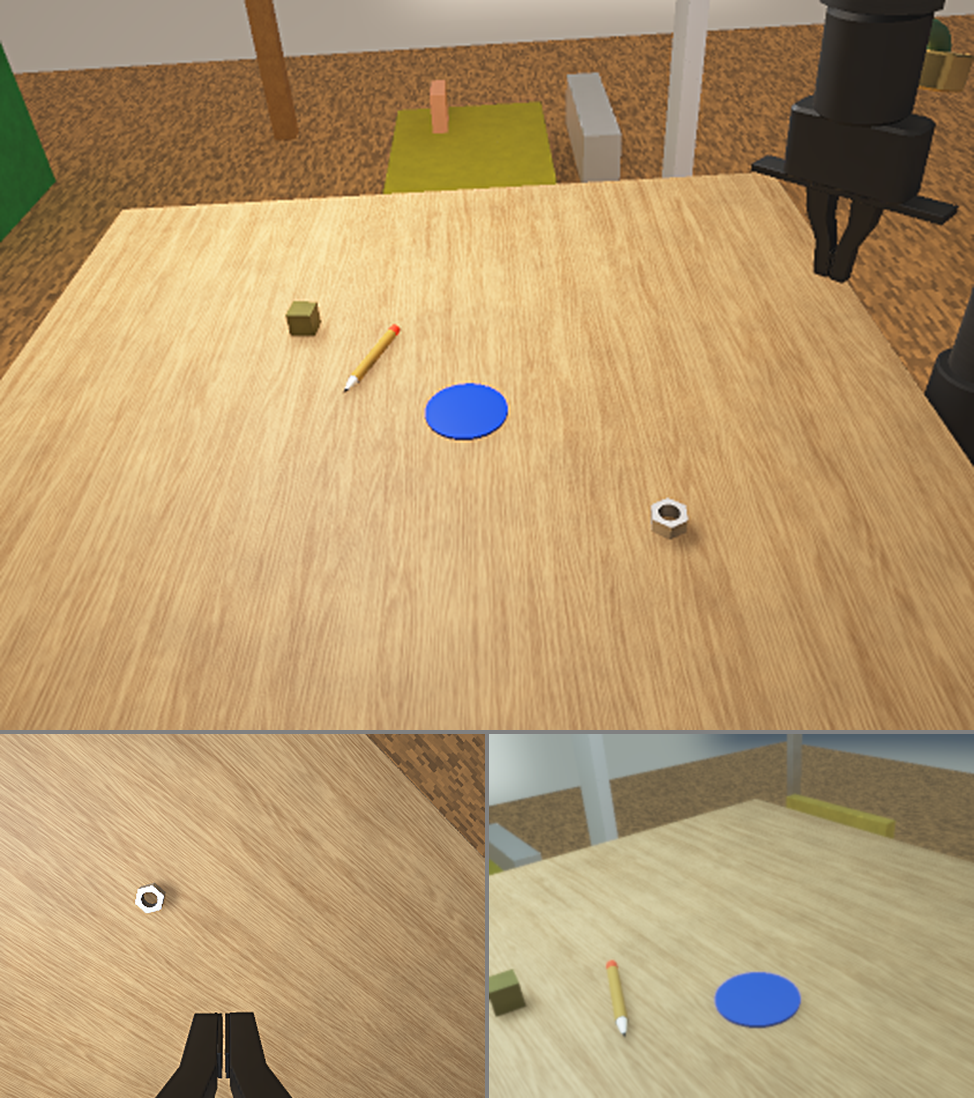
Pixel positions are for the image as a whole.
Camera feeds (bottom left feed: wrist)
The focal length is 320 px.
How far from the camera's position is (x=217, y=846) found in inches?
15.57

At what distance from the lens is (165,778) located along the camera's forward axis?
14.34 inches

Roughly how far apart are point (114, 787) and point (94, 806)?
3.3 cm

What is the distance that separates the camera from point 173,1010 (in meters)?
0.47

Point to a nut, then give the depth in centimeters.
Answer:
(147, 905), 40.2 centimeters

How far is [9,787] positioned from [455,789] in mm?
1527

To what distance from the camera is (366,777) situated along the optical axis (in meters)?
0.38

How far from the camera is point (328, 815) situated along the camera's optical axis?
39.4 centimetres

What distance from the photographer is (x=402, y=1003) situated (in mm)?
495

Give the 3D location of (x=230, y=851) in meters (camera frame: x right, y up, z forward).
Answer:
(-0.016, 0.083, 0.399)

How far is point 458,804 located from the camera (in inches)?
52.11

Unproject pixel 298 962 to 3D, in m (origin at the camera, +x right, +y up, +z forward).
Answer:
(0.078, -0.063, 0.458)

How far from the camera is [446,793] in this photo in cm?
130.5
